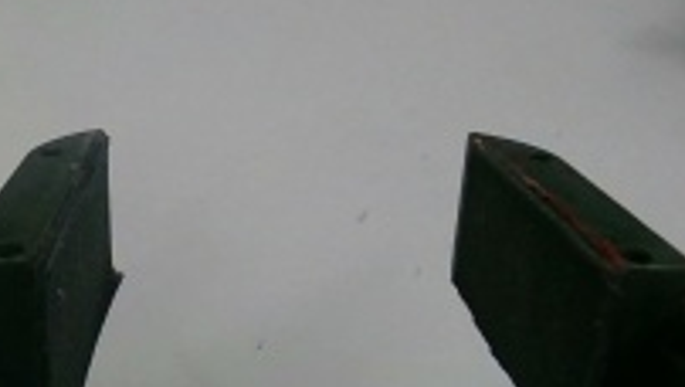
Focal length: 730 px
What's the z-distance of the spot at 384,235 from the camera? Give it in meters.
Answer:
Roughly 0.215 meters.
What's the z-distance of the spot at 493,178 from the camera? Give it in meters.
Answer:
Roughly 0.094 meters.
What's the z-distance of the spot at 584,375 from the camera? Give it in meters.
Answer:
Roughly 0.079 meters.
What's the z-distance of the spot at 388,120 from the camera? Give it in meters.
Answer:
Roughly 0.249 meters.
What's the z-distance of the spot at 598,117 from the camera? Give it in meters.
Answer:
Roughly 0.279 meters.
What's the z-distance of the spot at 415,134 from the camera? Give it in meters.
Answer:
Roughly 0.248 meters.
